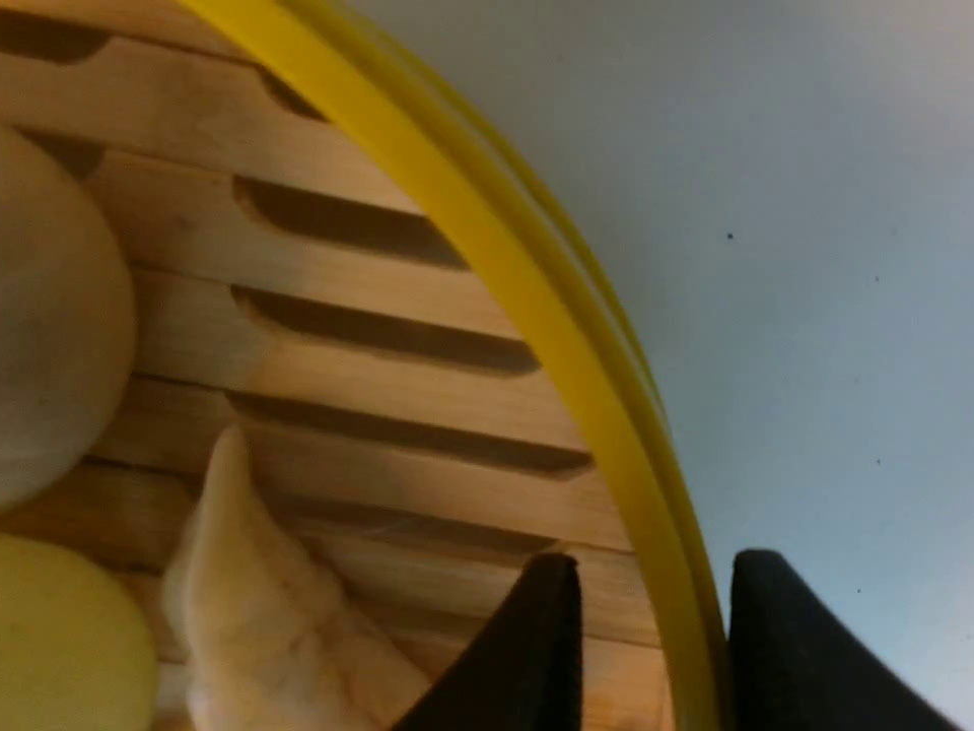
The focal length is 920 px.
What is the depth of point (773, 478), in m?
0.153
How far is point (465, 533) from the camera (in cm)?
13.2
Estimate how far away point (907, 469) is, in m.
0.155
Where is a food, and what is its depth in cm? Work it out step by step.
Pixel: (41, 272)
Opposite edges: (44, 153), (44, 486)
Apparent span = 486 - 153 = 333 px
Real span ~ 3.7 cm
Depth = focal length * real span / apparent span = 920 * 3.7 / 333 = 10.2 cm
